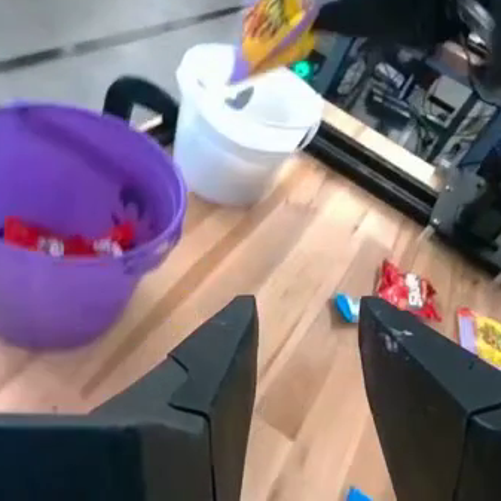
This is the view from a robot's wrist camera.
If the gripper traveled in a straight line from the camera to each object, which trip would be longer, the yellow packet at x=277, y=42 or the red packet at x=406, y=290?
Answer: the red packet
In a pixel editor, which arrow, left or right, would you hold to drag a marker placed on the red packet at x=406, y=290 over to the yellow packet at x=277, y=42?
Answer: left
With columns numbered from the right edge, is the column shift that would bring the red packet at x=406, y=290 to the centre positive or negative?
Answer: positive
If you slide a card upward over the picture from the bottom, which of the yellow packet at x=277, y=42 or the red packet at x=406, y=290 disappears sooner?
Answer: the red packet
Pulled directly away from the camera, would the red packet at x=406, y=290 lead the way ahead of the yellow packet at x=277, y=42?
Answer: yes
